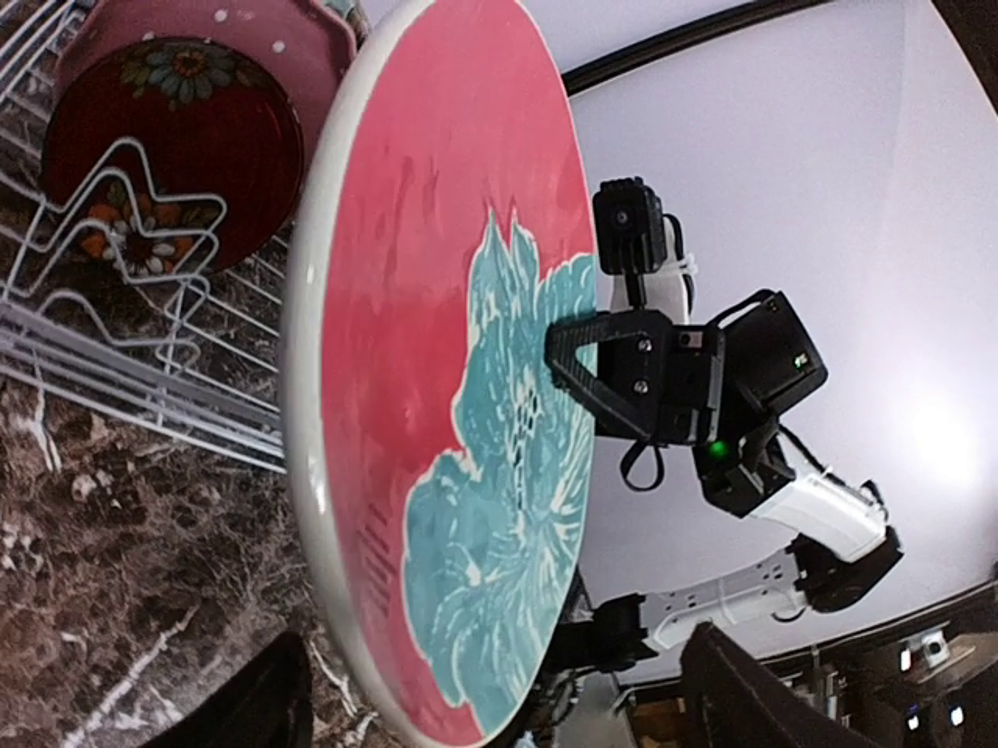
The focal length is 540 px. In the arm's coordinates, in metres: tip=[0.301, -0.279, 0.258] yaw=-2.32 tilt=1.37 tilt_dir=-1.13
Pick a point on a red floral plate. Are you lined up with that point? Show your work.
Red floral plate: pixel (215, 128)
Spot straight below the gripper: (425, 666)
Offset right in the picture ~ -0.084 m
Offset up in the picture ~ 0.247 m
Picture right, in the arm's axes = (cos(yaw), sin(yaw)) = (cos(-2.32), sin(-2.32)) = (-0.681, -0.732)
Picture up, in the arm's axes = (-sin(yaw), cos(yaw)) = (0.732, -0.681)
Move = offset right * picture right + offset up * picture up = -0.084 * (-0.681, -0.732) + 0.247 * (0.732, -0.681) = (0.238, -0.107) m
Goal = tip + move = (0.301, -0.279) + (0.238, -0.107) = (0.539, -0.386) m
Distance to move = sqrt(0.238**2 + (-0.107)**2) = 0.261 m
Lined up (within 0.02 m)? 0.261 >= 0.02, so no
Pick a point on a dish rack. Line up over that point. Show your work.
Dish rack: pixel (172, 354)
Spot straight below the gripper: (425, 666)
Offset right in the picture ~ 0.000 m
Offset up in the picture ~ 0.198 m
Picture right, in the arm's axes = (cos(yaw), sin(yaw)) = (cos(-2.32), sin(-2.32)) = (-0.681, -0.732)
Picture up, in the arm's axes = (-sin(yaw), cos(yaw)) = (0.732, -0.681)
Move = offset right * picture right + offset up * picture up = 0.000 * (-0.681, -0.732) + 0.198 * (0.732, -0.681) = (0.145, -0.135) m
Goal = tip + move = (0.301, -0.279) + (0.145, -0.135) = (0.446, -0.414) m
Distance to move = sqrt(0.145**2 + (-0.135)**2) = 0.198 m
Lined up before moving (within 0.02 m)? 0.198 >= 0.02, so no
